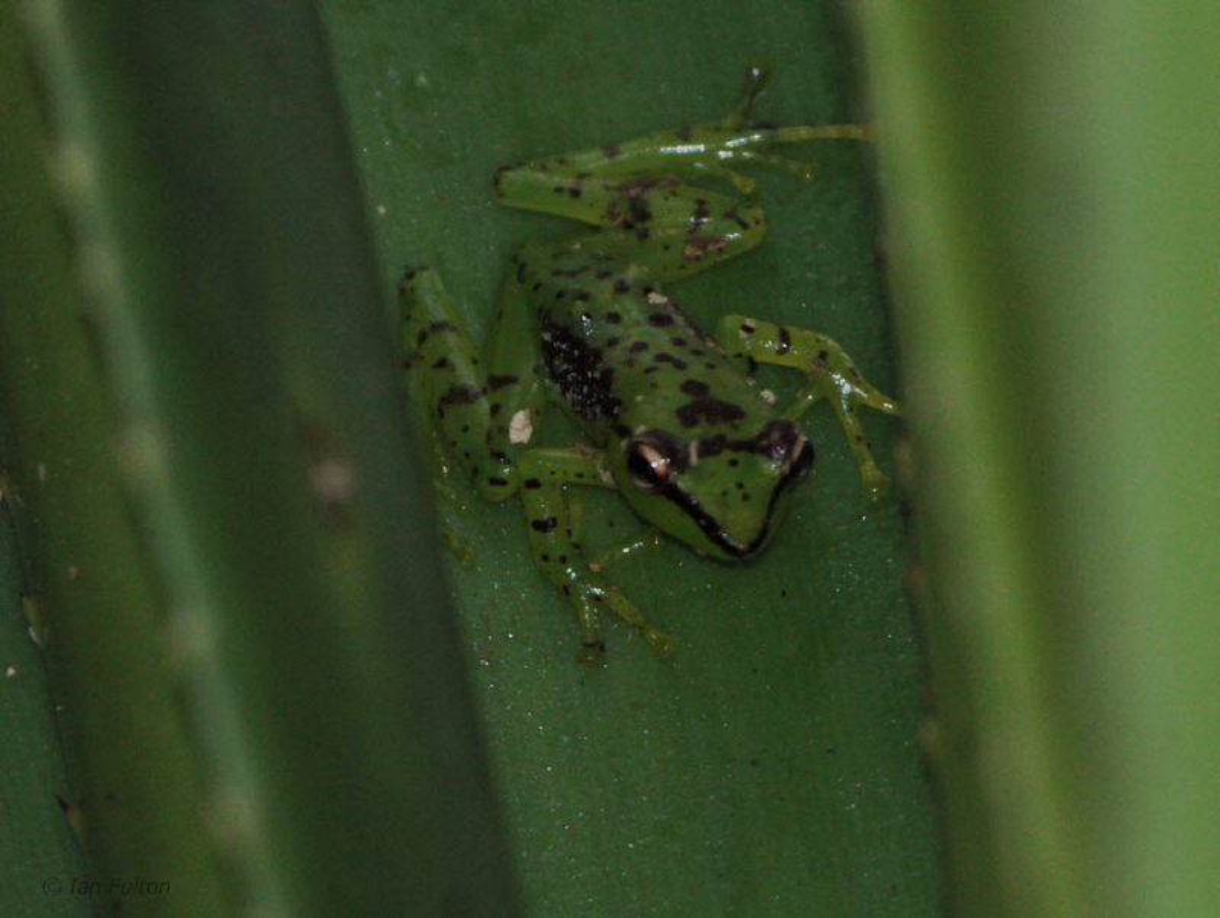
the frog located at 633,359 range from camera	0.113m
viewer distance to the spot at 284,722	0.086m
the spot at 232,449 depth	0.089m
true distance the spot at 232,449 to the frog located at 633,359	0.030m
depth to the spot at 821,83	0.110m
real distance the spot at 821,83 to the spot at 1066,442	0.034m
